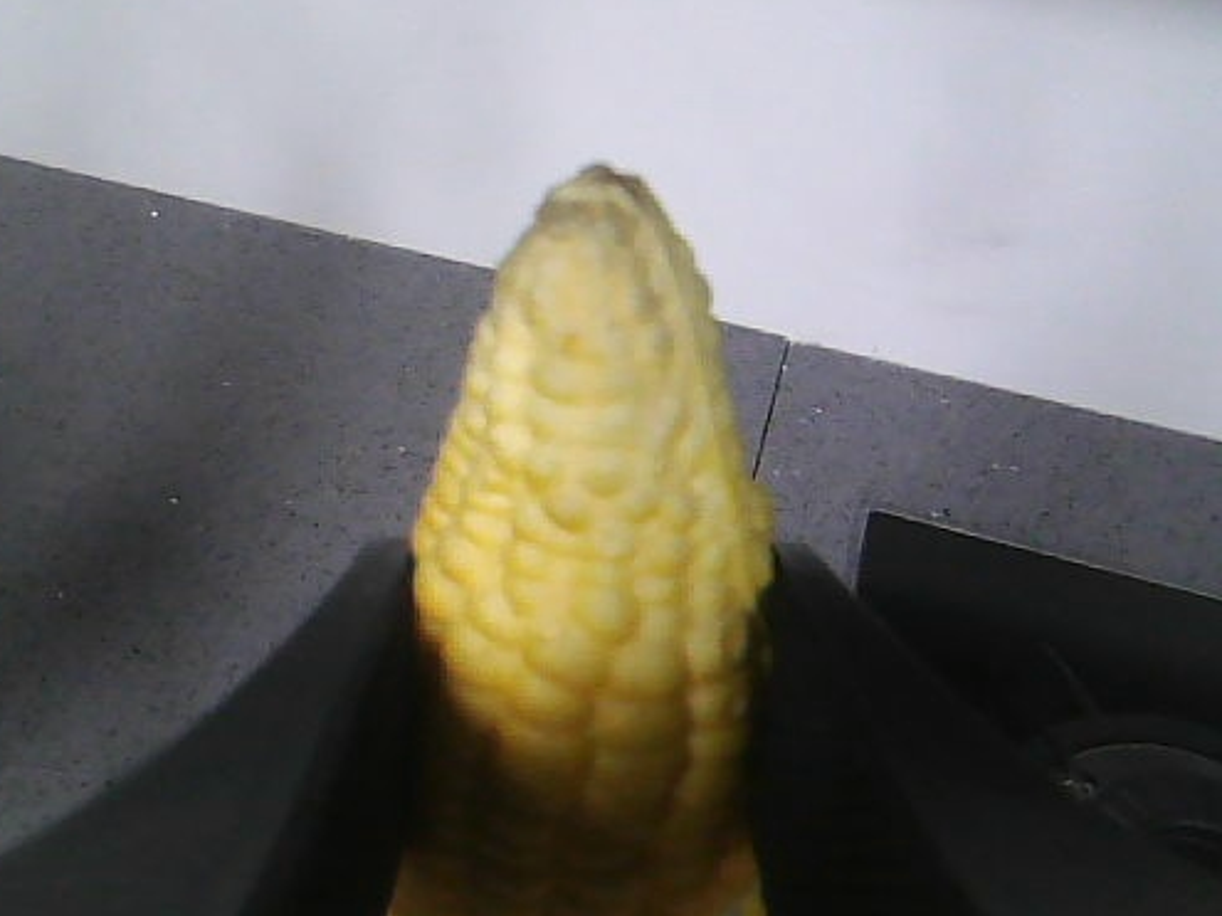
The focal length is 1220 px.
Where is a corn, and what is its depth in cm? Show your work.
Position in the image: (591, 537)
Edges: (417, 562), (768, 566)
Apparent size = √((768 - 417)² + (566 - 562)²) = 351 px
Real size ≈ 3.0 cm
Depth = focal length × real size / apparent size = 1220 × 3.0 / 351 = 10.4 cm
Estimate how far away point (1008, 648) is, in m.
0.572
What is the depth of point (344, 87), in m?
0.672
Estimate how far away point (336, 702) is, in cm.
8.6
